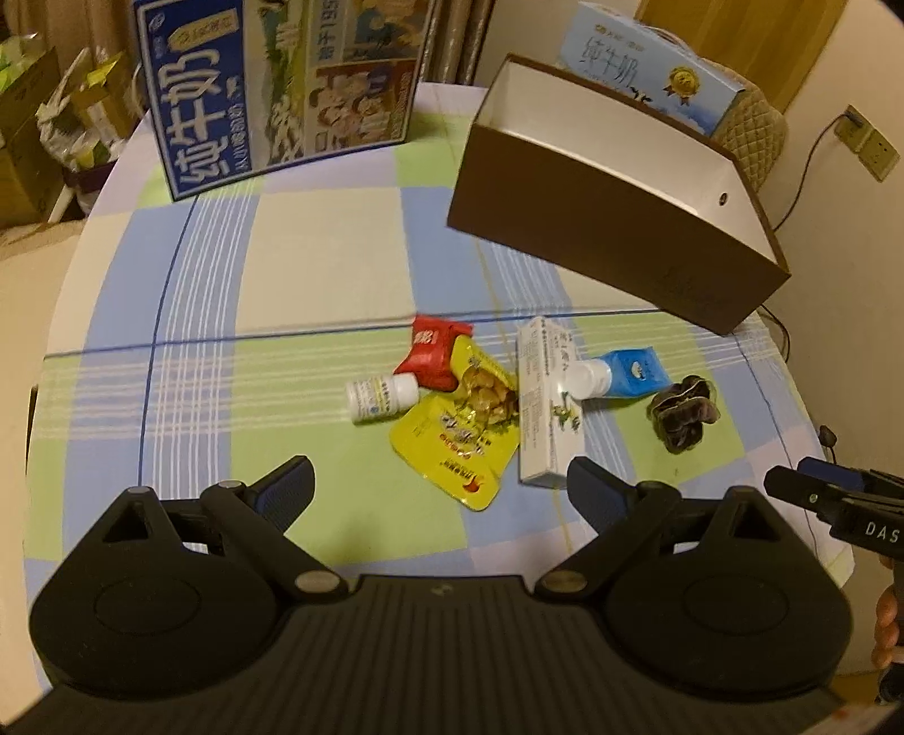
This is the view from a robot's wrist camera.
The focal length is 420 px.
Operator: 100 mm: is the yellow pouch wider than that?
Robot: No.
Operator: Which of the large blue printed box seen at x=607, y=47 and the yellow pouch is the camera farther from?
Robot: large blue printed box
